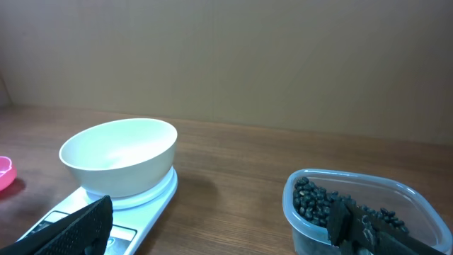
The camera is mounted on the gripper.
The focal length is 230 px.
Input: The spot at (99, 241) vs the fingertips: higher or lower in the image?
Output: lower
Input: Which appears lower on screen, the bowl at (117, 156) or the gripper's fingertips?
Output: the gripper's fingertips
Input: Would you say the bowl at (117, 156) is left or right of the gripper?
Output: left
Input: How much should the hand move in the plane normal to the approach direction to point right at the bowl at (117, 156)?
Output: 19.1 cm to the left, then 14.3 cm down
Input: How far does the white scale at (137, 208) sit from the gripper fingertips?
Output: 27.1 cm
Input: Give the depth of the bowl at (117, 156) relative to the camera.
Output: 40.3 cm
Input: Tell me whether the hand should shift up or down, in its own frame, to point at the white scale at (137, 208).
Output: down
